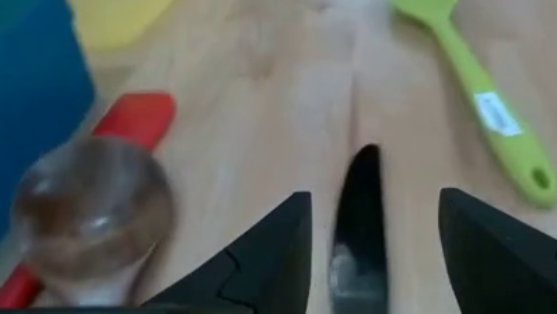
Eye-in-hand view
How far is the knife at (358, 268) from my fingertips? Answer: Approximately 0.061 m
